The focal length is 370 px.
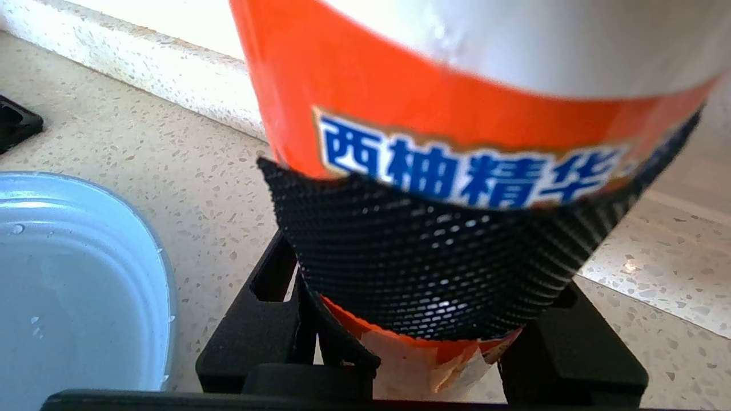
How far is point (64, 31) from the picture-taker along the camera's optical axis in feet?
0.859

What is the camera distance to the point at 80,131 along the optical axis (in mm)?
228

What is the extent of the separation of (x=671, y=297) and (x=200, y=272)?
0.658 feet

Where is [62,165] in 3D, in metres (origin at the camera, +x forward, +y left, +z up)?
(0.207, 0.170, 0.025)

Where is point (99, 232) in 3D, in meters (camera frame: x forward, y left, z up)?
(0.166, 0.120, -0.010)

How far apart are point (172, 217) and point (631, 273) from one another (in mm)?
214

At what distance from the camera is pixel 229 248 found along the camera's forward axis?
171 mm

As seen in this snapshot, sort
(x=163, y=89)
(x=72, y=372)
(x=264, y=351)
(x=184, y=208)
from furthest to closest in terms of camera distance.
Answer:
(x=163, y=89), (x=184, y=208), (x=72, y=372), (x=264, y=351)

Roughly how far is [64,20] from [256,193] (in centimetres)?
20.0

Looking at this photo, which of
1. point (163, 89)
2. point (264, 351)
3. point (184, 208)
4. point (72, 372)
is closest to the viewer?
point (264, 351)

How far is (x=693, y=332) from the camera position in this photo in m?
0.155

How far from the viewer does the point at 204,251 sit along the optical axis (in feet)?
0.555

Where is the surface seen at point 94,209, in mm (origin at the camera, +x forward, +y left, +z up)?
(163, 120, 0)

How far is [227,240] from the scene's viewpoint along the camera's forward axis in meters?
0.174

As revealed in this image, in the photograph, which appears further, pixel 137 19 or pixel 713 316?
pixel 137 19

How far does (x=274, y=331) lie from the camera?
0.081 m

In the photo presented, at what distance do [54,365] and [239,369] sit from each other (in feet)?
0.385

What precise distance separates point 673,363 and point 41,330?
0.254 metres

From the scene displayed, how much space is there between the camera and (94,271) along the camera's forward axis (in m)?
0.161

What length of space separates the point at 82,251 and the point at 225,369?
0.450 feet

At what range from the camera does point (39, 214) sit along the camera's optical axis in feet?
0.555

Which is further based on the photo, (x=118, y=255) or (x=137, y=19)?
(x=137, y=19)

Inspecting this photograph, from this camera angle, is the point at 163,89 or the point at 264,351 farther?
the point at 163,89
